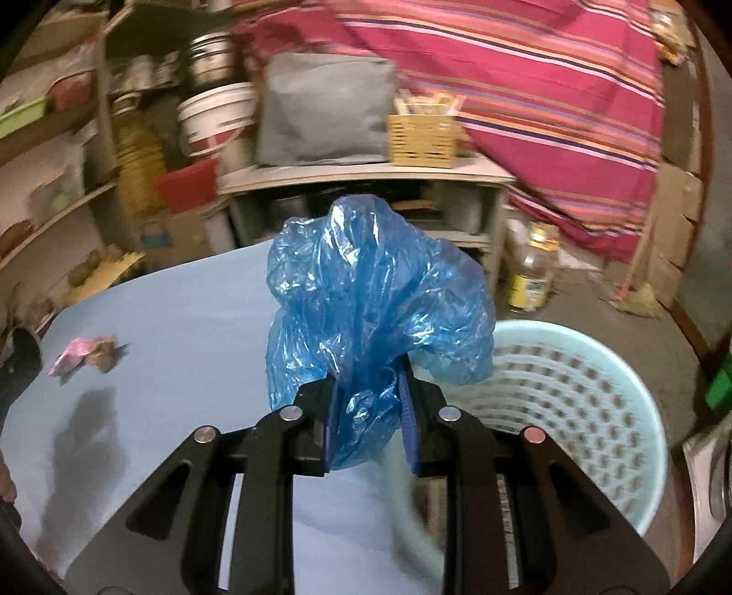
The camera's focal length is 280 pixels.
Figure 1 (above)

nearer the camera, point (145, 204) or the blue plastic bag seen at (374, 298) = The blue plastic bag seen at (374, 298).
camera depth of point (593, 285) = 106.8 cm.
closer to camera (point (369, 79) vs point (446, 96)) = Point (369, 79).
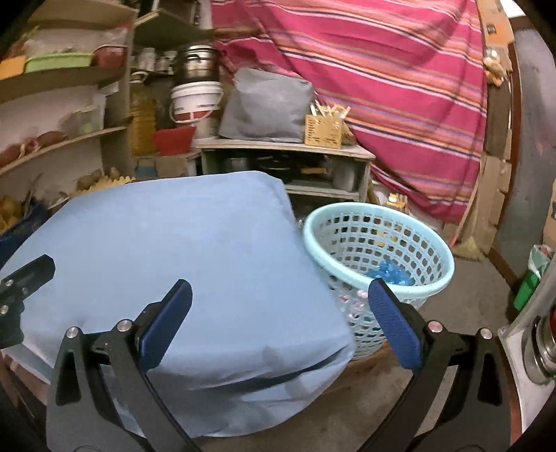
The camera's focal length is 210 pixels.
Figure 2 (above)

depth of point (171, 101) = 100.1 cm.
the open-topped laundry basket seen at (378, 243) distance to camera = 42.0 cm.
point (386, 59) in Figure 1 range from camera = 54.1 cm.
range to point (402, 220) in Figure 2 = 37.8 cm.
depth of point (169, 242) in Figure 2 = 30.7 cm.
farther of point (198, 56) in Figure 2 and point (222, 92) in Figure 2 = Point (222, 92) in Figure 2.
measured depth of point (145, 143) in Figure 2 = 94.3 cm.
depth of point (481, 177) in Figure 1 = 56.9 cm.
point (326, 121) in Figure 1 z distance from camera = 64.6 cm.
